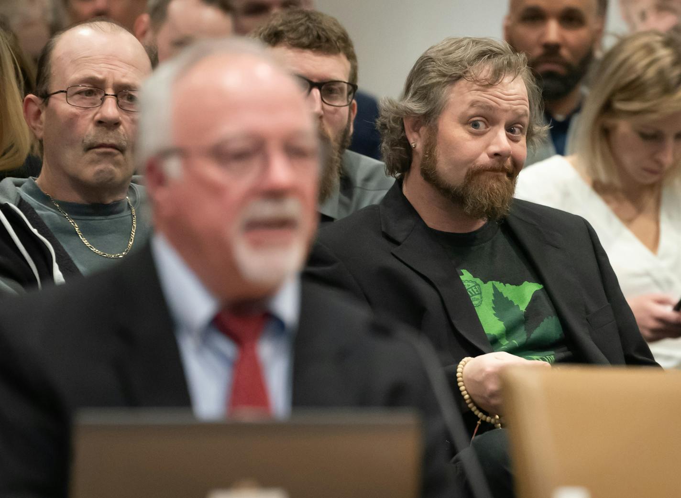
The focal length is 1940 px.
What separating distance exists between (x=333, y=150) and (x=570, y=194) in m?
1.09

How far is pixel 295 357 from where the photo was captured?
2.53m

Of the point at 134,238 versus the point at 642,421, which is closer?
the point at 642,421

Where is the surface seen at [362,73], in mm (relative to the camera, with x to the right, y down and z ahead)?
(108, -871, 9625)

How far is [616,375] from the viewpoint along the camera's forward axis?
116 inches

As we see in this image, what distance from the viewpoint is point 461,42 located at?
17.1 ft

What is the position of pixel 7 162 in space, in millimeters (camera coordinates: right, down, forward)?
(-911, -236, 5293)

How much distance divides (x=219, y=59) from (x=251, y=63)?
0.04 metres

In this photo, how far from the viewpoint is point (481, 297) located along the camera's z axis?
4.84 meters

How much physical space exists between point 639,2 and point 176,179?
22.9ft

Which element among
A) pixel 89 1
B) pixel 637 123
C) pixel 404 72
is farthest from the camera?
pixel 404 72

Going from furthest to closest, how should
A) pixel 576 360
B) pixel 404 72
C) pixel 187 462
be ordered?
pixel 404 72 → pixel 576 360 → pixel 187 462

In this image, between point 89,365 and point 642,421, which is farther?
point 642,421

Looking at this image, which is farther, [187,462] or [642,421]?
[642,421]

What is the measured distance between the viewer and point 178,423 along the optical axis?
2064mm

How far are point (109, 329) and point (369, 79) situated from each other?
7.24m

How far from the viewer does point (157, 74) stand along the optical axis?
2.54 meters

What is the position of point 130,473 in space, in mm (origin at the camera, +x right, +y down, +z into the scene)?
(-225, 241, 2072)

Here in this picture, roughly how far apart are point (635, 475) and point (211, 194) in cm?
86

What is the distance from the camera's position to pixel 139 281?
8.29 feet

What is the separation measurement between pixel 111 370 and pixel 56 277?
6.88ft

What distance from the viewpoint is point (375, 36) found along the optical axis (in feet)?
31.6

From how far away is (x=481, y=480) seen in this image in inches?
146
